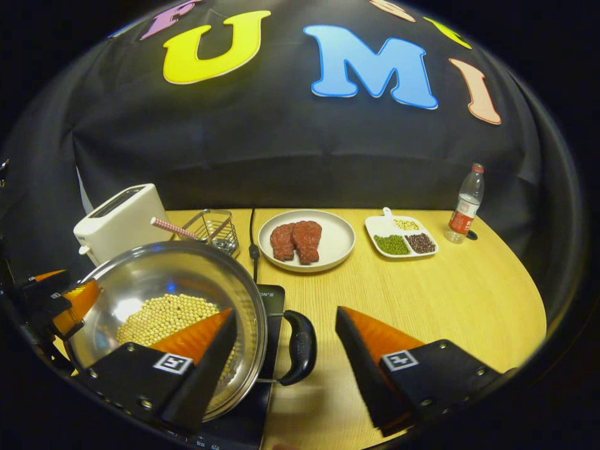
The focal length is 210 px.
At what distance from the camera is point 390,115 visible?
39.5 cm

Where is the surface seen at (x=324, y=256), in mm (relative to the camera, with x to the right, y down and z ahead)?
(49, 70, 389)

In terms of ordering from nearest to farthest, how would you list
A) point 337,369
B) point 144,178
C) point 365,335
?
point 365,335 → point 337,369 → point 144,178

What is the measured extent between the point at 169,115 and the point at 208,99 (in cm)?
13.2

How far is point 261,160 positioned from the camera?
48.4 centimetres

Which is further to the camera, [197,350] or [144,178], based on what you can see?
[144,178]

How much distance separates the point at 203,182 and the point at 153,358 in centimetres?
55.0

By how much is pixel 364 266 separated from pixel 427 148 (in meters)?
0.400

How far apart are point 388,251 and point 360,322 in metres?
0.295

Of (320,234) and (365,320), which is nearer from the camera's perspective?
(365,320)

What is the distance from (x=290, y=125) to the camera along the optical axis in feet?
1.411

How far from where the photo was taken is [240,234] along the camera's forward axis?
1.523 ft

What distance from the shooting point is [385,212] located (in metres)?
0.507

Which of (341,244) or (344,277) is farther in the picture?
(341,244)

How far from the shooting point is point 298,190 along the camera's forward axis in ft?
1.747

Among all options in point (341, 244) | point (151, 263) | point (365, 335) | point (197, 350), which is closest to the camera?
point (197, 350)

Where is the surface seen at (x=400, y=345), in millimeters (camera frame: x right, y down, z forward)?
(59, 75, 84)

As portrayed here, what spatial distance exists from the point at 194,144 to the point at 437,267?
0.674m

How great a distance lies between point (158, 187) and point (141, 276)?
43.7cm

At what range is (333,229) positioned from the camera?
464 mm

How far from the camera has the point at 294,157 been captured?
478mm

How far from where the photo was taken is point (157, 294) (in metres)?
0.216

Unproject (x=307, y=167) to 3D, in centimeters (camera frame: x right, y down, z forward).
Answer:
(2.0, -16.5, 49.4)
